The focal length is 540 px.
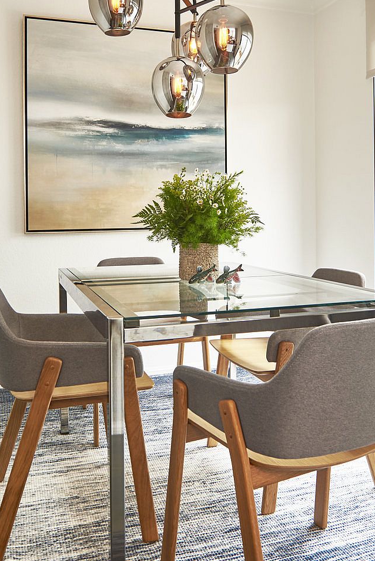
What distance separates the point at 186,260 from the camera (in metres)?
2.13

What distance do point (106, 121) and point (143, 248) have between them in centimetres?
87

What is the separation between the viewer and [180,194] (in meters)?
2.06

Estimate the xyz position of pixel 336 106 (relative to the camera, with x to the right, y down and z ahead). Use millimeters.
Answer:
(1039, -1219, 3809)

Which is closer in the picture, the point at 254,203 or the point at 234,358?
the point at 234,358

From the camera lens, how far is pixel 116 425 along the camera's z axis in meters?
1.31

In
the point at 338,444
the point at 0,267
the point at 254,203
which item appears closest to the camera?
the point at 338,444

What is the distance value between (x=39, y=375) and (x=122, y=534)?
54 centimetres

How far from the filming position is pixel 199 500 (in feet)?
6.62

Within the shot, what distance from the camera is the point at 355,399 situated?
124cm

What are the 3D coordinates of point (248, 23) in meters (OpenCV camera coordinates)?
(0.21, -0.90, 1.90)

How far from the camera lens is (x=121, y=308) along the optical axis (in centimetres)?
145

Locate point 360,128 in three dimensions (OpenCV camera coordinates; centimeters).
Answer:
(113, -99, 357)

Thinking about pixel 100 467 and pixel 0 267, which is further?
pixel 0 267

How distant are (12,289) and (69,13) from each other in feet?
5.86

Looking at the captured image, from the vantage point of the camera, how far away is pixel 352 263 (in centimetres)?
372

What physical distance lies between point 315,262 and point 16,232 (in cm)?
221

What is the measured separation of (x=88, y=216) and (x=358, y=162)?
5.92ft

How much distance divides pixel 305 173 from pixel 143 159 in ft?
4.19

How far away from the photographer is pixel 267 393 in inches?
46.8

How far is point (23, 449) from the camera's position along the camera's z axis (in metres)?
1.62

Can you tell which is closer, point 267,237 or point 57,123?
point 57,123

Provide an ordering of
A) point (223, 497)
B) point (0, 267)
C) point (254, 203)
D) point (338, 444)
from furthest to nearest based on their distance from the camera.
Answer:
point (254, 203), point (0, 267), point (223, 497), point (338, 444)
